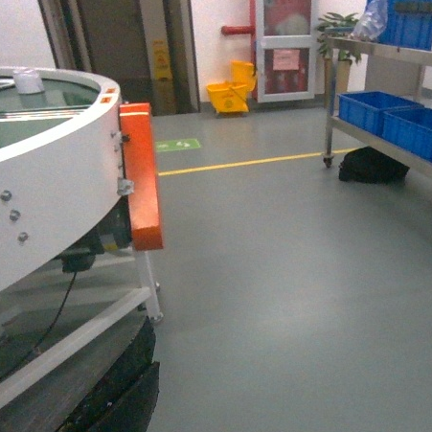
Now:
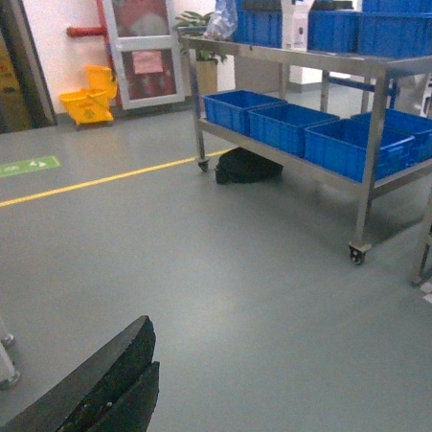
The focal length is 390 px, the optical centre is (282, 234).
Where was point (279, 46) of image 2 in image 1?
[428, 49]
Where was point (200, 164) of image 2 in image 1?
[325, 159]
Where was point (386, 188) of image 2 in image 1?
out of view
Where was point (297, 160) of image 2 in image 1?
[429, 165]
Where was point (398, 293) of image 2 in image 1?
out of view
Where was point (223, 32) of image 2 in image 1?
[370, 33]
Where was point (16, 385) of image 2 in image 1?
[159, 324]
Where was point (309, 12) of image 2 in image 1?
out of view
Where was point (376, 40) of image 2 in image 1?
out of view
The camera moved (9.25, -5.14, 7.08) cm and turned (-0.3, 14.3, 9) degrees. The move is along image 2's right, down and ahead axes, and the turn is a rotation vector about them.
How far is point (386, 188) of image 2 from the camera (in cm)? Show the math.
Match in image 1: out of view, so can't triangulate
Depth by eye: about 173.0 cm
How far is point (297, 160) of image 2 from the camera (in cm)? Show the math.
Match in image 1: (429, 165)
Lens distortion: small
Corrected for the turn = (429, 165) rotated by (0.3, -14.3, -9) degrees = (314, 153)
Parallax in x = 314 - 297 = 17 px
Pixels from centre = 314 - 282 = 32 px
Depth = (focal length * move right - pixels from centre * move ahead) / parallax = (390 * 9.25 - 32 * 7.08) / 17 = (3607.5 - 226.56) / 17 = 3380.94 / 17 = 198.9 cm
